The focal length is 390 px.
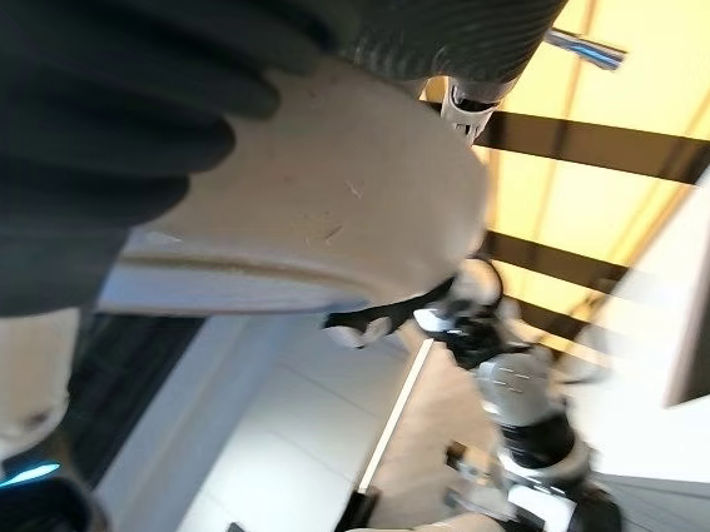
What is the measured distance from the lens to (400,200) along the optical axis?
0.165m

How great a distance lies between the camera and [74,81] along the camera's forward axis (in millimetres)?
75

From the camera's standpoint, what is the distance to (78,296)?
0.112m

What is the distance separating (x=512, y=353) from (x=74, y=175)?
39.7 cm

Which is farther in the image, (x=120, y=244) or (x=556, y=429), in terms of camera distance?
(x=556, y=429)

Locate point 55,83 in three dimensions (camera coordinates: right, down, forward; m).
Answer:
(-0.055, -0.033, 0.073)

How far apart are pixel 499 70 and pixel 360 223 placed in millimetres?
93

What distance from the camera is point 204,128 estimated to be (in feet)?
0.313

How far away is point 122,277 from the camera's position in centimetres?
12.8

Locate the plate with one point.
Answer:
[326, 208]

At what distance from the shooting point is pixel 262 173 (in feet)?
0.401

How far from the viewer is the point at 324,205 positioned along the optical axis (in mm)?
143

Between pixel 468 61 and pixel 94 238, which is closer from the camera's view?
pixel 94 238

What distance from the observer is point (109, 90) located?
76mm

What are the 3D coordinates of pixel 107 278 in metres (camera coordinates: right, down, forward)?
(-0.074, 0.004, 0.117)

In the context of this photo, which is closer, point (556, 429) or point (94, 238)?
point (94, 238)

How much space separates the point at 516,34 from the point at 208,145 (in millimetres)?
128

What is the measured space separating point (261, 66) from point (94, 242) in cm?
5.8
